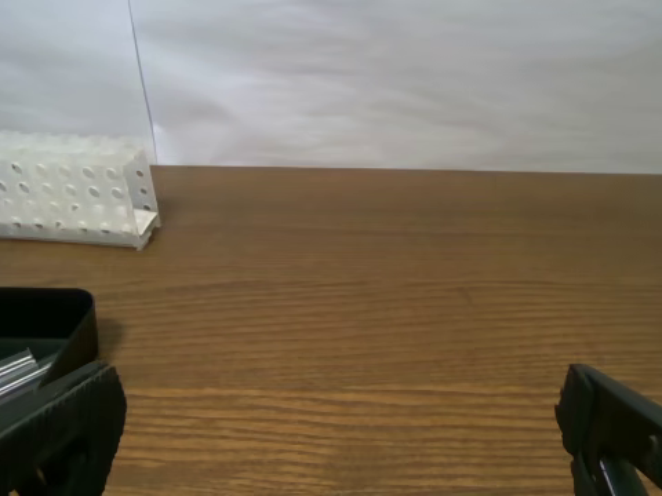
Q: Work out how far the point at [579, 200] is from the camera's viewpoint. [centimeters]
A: 57.7 cm
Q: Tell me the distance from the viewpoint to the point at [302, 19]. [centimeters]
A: 53.6 cm
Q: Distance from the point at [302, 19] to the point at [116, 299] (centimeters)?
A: 37.8 cm
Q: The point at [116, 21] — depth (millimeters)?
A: 529 mm
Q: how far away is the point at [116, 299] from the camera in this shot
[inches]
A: 15.3 in
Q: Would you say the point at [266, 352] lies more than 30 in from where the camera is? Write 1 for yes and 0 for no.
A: 0
